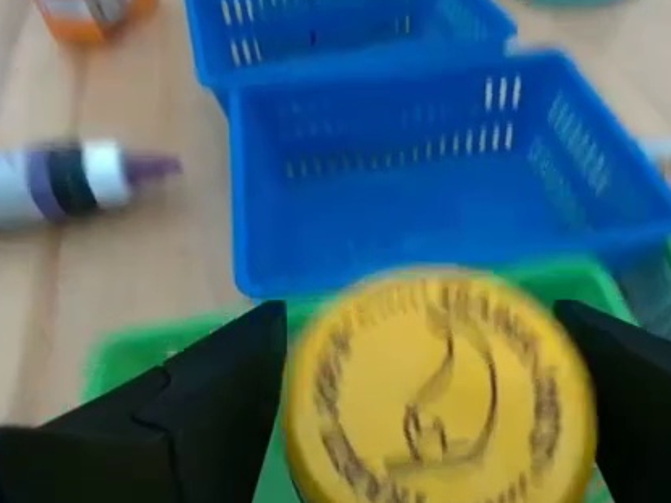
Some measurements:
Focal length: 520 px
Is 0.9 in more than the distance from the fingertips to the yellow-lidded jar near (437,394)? No
